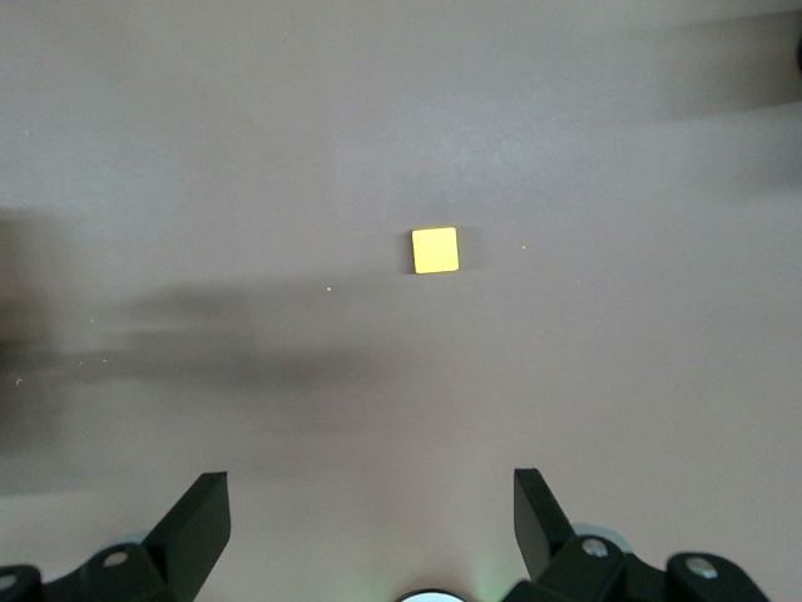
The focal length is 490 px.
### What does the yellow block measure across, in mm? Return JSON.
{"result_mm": 49}

